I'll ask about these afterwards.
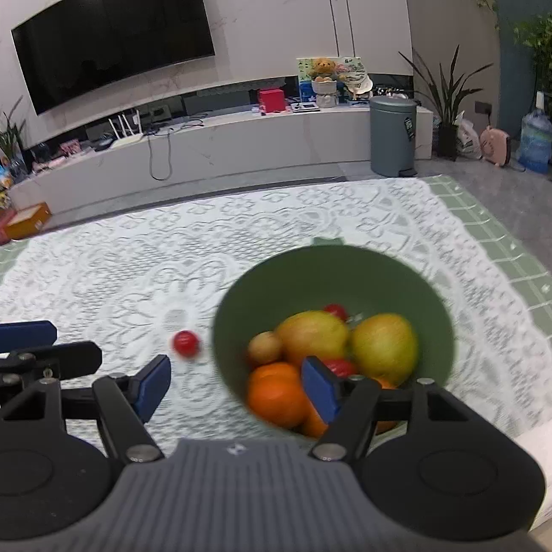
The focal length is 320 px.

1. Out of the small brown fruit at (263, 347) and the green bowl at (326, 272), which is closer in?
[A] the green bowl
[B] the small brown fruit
[B] the small brown fruit
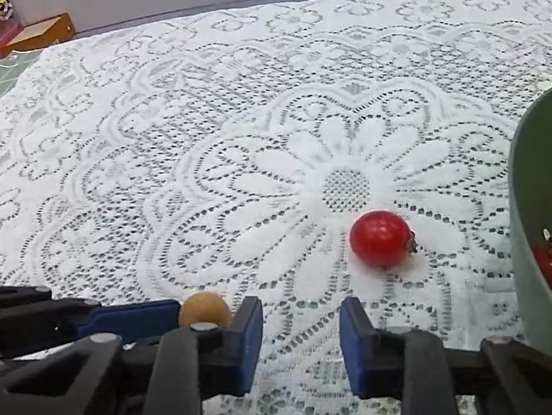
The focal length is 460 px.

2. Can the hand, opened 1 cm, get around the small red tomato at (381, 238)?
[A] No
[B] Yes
[A] No
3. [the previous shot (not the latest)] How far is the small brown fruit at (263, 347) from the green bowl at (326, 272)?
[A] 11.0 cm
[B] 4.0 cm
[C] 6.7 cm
[A] 11.0 cm
